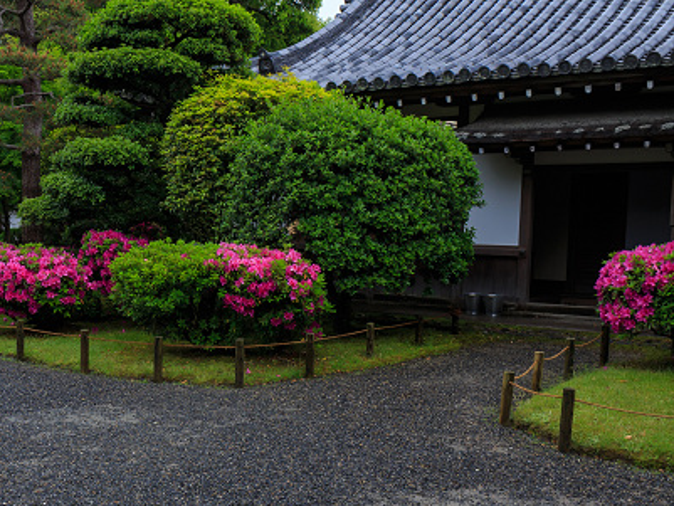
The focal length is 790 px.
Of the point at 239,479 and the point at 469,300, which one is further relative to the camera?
the point at 469,300

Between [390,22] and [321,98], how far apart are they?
6.54 metres

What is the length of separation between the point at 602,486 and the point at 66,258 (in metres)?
9.07

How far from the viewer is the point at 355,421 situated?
7996 mm

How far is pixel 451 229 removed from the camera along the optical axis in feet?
40.4

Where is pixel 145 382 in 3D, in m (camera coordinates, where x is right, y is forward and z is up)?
(-2.38, 9.53, -1.60)

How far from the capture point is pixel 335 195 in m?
11.1

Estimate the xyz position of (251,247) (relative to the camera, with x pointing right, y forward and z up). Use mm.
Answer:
(-1150, 10493, 60)

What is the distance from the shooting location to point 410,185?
11.6 metres

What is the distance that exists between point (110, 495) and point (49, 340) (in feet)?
22.6

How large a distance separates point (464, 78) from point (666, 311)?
5662mm

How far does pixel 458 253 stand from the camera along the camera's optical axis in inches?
482

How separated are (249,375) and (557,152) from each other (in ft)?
26.7

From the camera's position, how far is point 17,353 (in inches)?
424

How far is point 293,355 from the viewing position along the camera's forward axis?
10920 mm

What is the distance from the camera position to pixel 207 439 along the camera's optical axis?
7.18 meters

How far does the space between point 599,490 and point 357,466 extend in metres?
1.87

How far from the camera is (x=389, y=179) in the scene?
11457mm

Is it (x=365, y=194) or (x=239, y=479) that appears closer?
(x=239, y=479)

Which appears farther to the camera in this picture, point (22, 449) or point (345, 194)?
point (345, 194)

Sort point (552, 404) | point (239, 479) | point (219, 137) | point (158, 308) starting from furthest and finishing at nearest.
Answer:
1. point (219, 137)
2. point (158, 308)
3. point (552, 404)
4. point (239, 479)

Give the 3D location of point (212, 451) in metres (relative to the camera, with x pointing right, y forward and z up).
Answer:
(-1.10, 6.81, -1.75)

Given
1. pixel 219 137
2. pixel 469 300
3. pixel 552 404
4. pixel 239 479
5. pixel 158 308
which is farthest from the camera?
pixel 469 300
